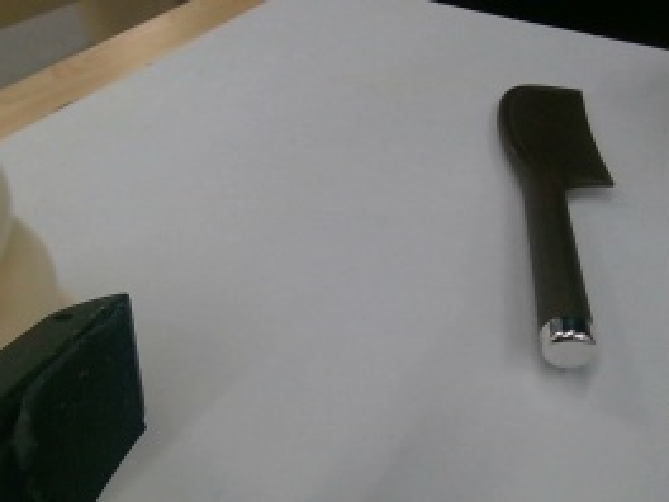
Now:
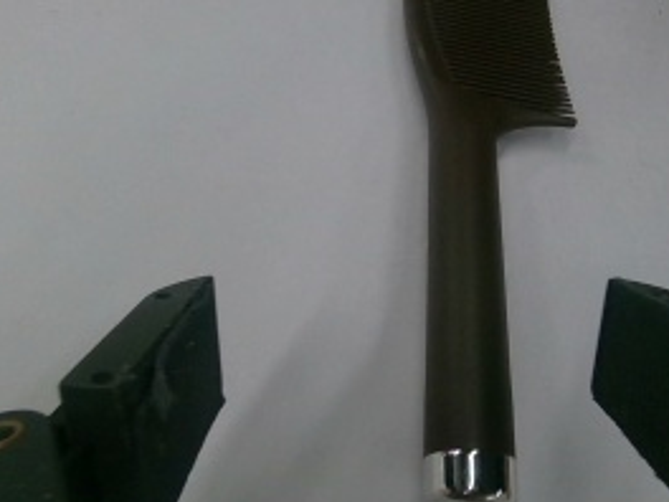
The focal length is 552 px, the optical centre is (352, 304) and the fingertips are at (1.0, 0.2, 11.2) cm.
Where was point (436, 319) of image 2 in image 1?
[537, 266]
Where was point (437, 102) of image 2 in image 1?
[524, 173]
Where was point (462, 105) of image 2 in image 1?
[542, 172]
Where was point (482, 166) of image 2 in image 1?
[558, 200]
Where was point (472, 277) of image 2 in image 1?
[558, 248]
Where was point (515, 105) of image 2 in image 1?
[574, 174]
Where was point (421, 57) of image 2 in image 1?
[512, 151]
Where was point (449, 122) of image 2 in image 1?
[534, 180]
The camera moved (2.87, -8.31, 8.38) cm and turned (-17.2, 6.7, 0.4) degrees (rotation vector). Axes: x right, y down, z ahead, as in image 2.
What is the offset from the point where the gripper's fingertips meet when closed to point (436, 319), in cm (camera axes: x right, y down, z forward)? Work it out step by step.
In image 1: (537, 266)
Lens distortion: small
Without the rotation = (537, 266) rotated by (17.2, -6.7, -0.4) degrees = (476, 94)
Shift in y = 94 - 319 = -225 px
Pixels from centre = 94 - 304 = -210 px
Depth = (focal length * move down - pixels from centre * move ahead) / shift = (552 * (-8.31) - (-210) * 8.38) / (-225) = (-4587.12 - (-1759.8)) / (-225) = -2827.32 / (-225) = 12.6 cm
Right of the camera = (x - centre x) * depth / focal length = (436 - 352) * 12.6 / 552 = 1.9 cm
Down from the camera = (y - centre y) * depth / focal length = (319 - 304) * 12.6 / 552 = 0.3 cm
From the fingertips = (right, down, depth) - fingertips = (1.9, 0.3, 12.6) - (1.0, 0.2, 11.2) = (0.9, 0.1, 1.4) cm
Between the fingers? maybe
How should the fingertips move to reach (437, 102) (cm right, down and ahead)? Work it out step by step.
In image 1: (524, 173)
Lens distortion: small
Without the rotation = (524, 173) rotated by (17.2, -6.7, -0.4) degrees = (470, -15)
Shift in y = -15 - 102 = -117 px
Pixels from centre = -15 - 304 = -319 px
Depth = (focal length * move down - pixels from centre * move ahead) / shift = (552 * (-8.31) - (-319) * 8.38) / (-117) = (-4587.12 - (-2673.22)) / (-117) = -1913.9 / (-117) = 16.4 cm
Right of the camera = (x - centre x) * depth / focal length = (437 - 352) * 16.4 / 552 = 2.5 cm
Down from the camera = (y - centre y) * depth / focal length = (102 - 304) * 16.4 / 552 = -6.0 cm
From the fingertips = (right, down, depth) - fingertips = (2.5, -6.0, 16.4) - (1.0, 0.2, 11.2) = (1.5, -6.2, 5.2) cm
Between the fingers? no
